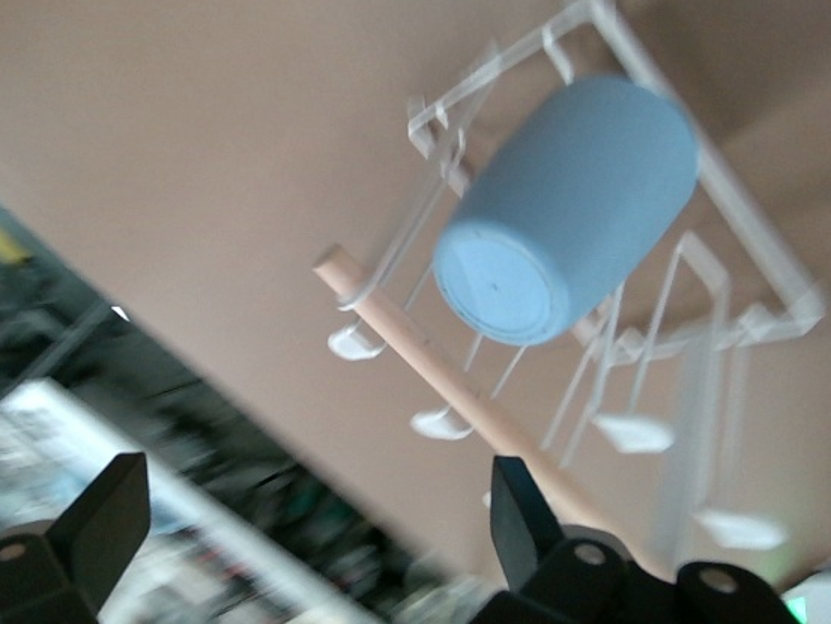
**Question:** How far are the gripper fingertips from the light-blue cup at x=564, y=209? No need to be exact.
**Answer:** 4 in

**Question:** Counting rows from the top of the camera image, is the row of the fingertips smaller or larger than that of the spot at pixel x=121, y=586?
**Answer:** Smaller

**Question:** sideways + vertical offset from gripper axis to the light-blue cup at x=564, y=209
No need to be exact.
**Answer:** 3 in to the right and 3 in up

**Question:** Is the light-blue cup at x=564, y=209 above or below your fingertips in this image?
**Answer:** Above

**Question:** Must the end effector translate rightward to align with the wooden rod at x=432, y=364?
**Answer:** Yes

